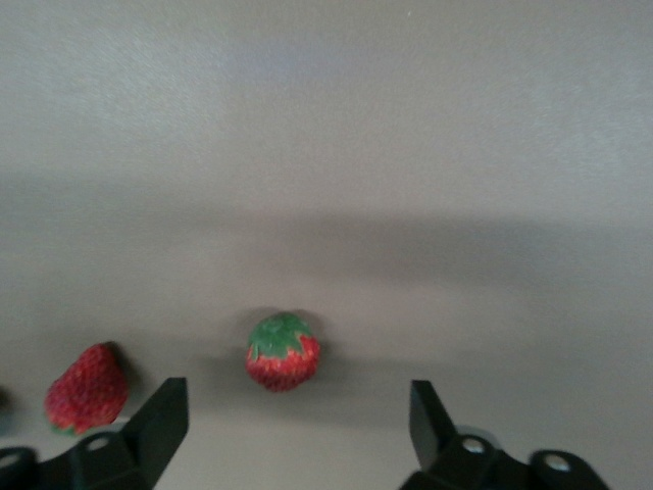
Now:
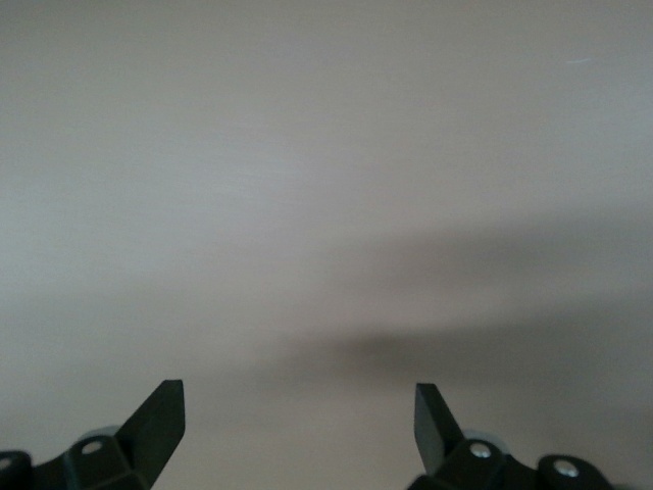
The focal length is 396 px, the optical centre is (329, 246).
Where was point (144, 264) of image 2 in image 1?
out of view
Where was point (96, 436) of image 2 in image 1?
on the gripper
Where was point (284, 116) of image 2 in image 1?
out of view
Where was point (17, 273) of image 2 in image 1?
out of view
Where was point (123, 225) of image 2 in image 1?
out of view
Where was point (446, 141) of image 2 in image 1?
out of view
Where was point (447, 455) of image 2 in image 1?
on the gripper
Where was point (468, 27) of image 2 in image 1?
out of view
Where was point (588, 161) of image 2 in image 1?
out of view
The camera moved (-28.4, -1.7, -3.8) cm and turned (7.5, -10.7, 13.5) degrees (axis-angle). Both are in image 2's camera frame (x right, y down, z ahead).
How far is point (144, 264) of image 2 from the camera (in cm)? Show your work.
Match in image 1: out of view, so can't triangulate
Depth ~ 26.7 cm
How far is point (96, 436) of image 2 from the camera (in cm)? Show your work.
Match in image 1: it moves with the camera, so can't triangulate
Depth ~ 11.0 cm
